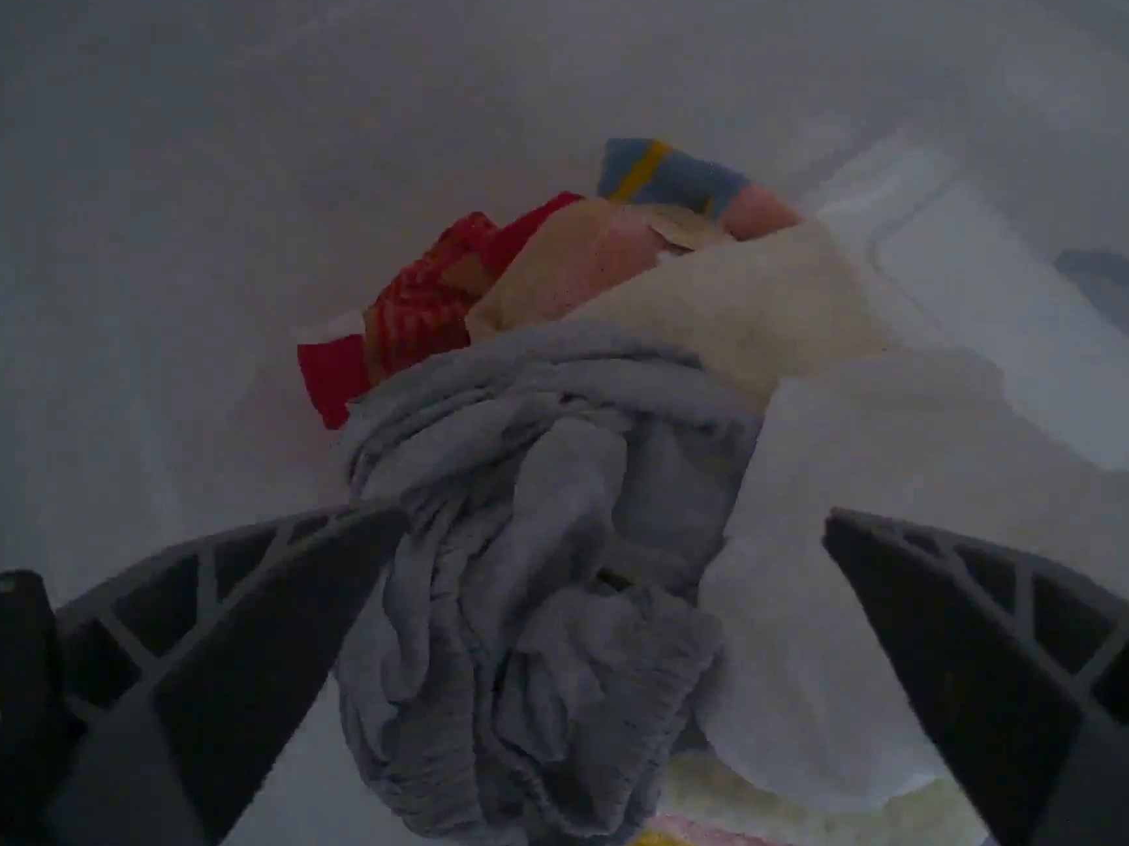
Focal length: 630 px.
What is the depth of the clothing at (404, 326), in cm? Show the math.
Actual size ≈ 17.7 cm
Endpoints: (310, 400), (574, 194)
Size in pixels = sqrt((574 - 310)^2 + (400 - 194)^2) = 335 px
Depth = focal length * actual size / size in pixels = 630 * 17.7 / 335 = 33.3 cm
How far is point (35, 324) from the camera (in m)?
0.336
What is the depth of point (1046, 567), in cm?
7.5
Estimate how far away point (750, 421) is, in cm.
22.6
